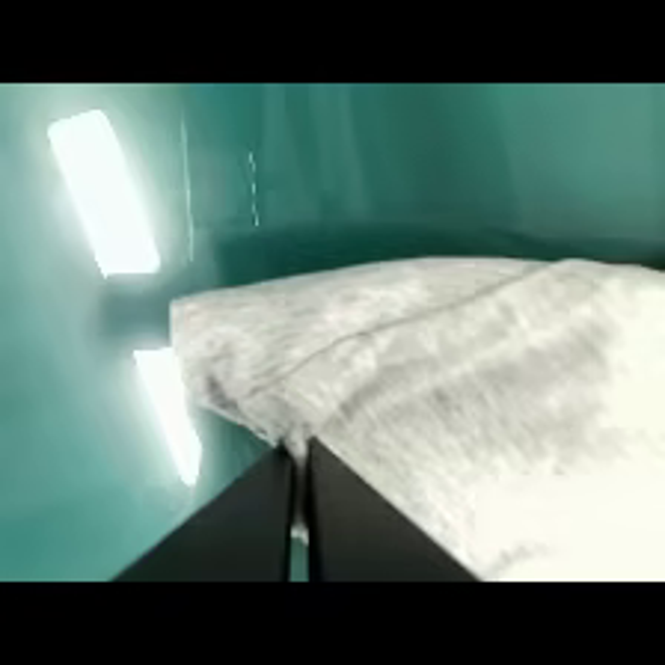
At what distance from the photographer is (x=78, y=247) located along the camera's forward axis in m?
0.193

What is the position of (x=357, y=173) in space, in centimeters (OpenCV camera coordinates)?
(1.3, -4.5, 18.8)

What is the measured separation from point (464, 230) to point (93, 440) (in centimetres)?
12.4

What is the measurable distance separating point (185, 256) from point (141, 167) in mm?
26

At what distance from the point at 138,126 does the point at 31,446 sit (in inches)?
3.95

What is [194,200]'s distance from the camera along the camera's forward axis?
18.9cm

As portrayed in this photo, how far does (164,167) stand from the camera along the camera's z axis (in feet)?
0.609

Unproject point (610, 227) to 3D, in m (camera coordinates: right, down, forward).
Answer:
(0.083, -0.032, 0.197)

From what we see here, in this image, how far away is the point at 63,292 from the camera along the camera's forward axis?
0.197 m

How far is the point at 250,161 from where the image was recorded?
0.186 m

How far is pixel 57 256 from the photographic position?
0.194 m

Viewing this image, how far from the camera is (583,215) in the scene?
0.195 meters

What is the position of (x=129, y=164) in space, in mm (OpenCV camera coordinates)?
(-47, -47, 185)

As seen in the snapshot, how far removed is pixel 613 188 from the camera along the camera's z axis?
19.3 centimetres

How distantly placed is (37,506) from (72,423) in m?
0.031

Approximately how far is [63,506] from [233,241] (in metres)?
0.098

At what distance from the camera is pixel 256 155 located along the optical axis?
186 millimetres
